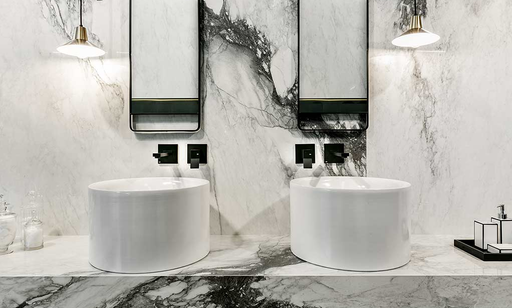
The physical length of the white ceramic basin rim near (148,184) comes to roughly 0.45 m.
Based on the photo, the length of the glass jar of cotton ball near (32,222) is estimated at 0.21 m.
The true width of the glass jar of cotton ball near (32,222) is 0.07 m.
